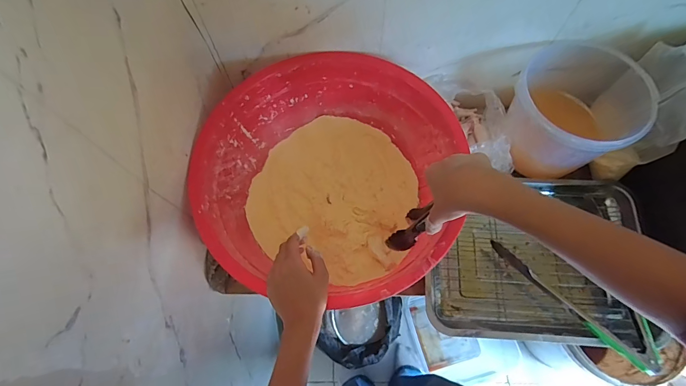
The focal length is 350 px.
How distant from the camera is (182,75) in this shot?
21.65 inches

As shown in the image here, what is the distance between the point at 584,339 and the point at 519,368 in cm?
75.7

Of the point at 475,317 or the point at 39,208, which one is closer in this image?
the point at 39,208

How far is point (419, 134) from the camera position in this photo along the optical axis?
25.81 inches

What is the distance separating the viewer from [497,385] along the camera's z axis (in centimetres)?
118.8

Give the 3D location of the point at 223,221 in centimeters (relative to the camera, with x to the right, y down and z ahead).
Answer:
(-19.7, 4.7, 58.0)

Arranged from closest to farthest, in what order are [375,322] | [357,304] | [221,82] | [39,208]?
[39,208] < [357,304] < [221,82] < [375,322]

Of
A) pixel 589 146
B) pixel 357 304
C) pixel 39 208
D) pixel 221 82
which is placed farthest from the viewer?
pixel 221 82

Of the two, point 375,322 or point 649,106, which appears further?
point 375,322

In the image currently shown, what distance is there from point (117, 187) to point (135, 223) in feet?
0.178

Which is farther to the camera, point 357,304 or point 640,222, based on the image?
point 640,222

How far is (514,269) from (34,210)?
67.0 cm

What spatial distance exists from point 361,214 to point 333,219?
57mm

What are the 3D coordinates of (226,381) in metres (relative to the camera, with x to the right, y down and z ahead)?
(-0.229, 0.369, 0.689)

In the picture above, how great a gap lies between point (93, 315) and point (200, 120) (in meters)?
0.349

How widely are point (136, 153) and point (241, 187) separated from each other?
244 mm

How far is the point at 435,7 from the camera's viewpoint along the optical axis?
0.563m

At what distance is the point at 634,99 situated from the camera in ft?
1.984

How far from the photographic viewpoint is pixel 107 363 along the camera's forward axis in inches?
15.22

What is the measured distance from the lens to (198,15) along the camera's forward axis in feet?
1.877

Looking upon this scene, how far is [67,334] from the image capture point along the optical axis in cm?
33.3

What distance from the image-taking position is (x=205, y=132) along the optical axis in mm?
574

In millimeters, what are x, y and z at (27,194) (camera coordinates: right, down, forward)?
(-262, 1, 292)
